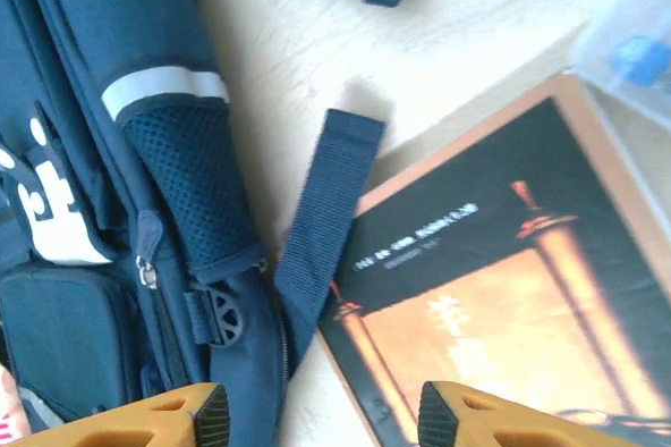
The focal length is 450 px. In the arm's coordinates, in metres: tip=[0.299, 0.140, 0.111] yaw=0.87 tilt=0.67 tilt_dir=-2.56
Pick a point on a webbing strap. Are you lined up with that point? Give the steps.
Webbing strap: pixel (330, 199)
Going straight down, the gripper lands at: (469, 284)
Error right in the image ≈ -0.055 m
Error up in the image ≈ 0.025 m
Image right, in the arm's axes = (cos(yaw), sin(yaw)) = (cos(0.87), sin(0.87)) = (0.645, 0.764)
Image up, in the arm's axes = (-sin(yaw), cos(yaw)) = (-0.764, 0.645)
Move = error right * image right + error up * image up = -0.055 * (0.645, 0.764) + 0.025 * (-0.764, 0.645) = (-0.055, -0.026) m
New position = tip + move = (0.299, 0.140) + (-0.055, -0.026) = (0.244, 0.114) m
Distance to move = sqrt((-0.055)^2 + (-0.026)^2) = 0.061 m
Lined up (within 0.02 m)? 0.061 >= 0.02, so no
